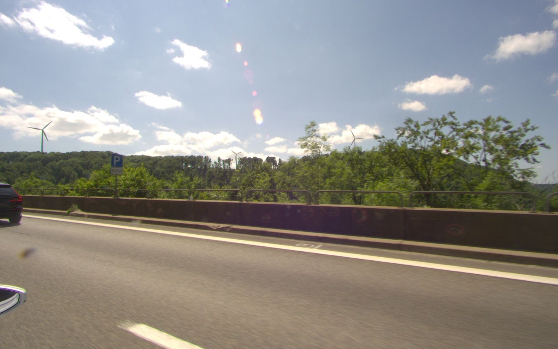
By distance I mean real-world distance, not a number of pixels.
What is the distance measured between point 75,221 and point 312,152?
10.3 m

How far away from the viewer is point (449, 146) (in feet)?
44.9

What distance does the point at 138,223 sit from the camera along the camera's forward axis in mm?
10677

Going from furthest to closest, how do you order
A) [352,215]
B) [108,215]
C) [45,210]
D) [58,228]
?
1. [45,210]
2. [108,215]
3. [58,228]
4. [352,215]

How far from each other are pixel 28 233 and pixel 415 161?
58.6 feet

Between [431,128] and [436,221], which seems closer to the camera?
[436,221]

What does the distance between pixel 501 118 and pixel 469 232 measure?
377 inches

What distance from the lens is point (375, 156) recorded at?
20.4 metres

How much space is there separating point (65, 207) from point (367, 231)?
52.2 feet

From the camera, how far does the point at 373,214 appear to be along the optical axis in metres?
7.20

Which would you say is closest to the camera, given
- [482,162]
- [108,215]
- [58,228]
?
[58,228]

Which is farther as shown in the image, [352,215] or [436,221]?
[352,215]

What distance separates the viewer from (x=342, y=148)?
22325 millimetres

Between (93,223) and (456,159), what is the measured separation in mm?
15464

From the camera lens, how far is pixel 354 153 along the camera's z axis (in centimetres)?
2204

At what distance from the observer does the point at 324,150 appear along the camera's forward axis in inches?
545

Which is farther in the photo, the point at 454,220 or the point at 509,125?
the point at 509,125

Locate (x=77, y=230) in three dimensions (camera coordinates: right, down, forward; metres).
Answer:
(-6.70, 1.61, 9.47)

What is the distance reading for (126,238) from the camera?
7.99 metres

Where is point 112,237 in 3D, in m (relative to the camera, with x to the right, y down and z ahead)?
(-4.74, 1.58, 8.09)

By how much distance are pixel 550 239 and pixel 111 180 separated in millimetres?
26078

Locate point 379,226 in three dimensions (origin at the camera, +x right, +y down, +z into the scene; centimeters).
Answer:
(247, 111, 707)

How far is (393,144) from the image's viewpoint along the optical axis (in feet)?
51.6
